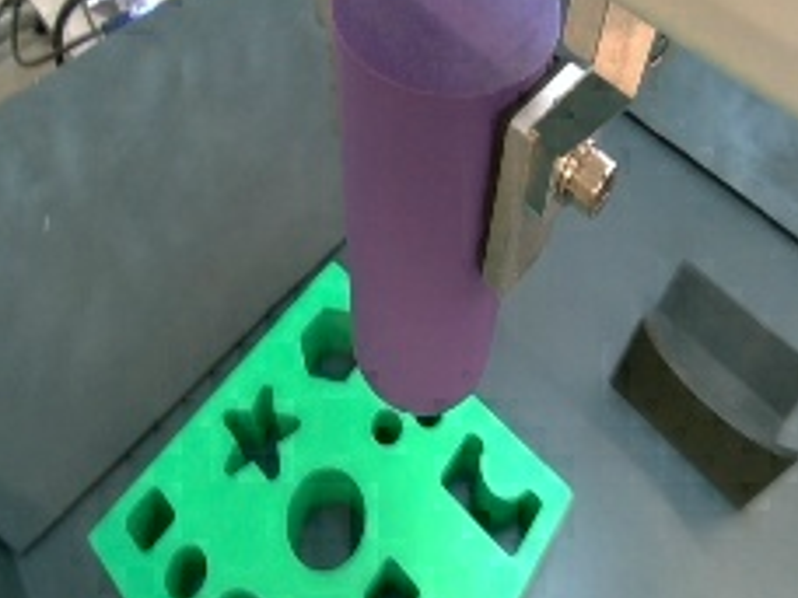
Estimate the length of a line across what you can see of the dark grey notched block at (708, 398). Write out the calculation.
Physical size ≈ 11.3 cm
Edges: (671, 444), (765, 331)
Apparent size = √((765 - 671)² + (444 - 331)²) = 147 px
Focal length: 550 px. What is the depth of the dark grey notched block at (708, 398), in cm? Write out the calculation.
Distance from the camera = focal length · physical size / apparent size = 550 · 11.3 / 147 = 42.3 cm
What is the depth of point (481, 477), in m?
0.373
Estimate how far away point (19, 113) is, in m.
0.372
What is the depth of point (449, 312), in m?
0.144
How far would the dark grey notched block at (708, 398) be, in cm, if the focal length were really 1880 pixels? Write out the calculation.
Distance from the camera = focal length · physical size / apparent size = 1880 · 11.3 / 147 = 144.5 cm
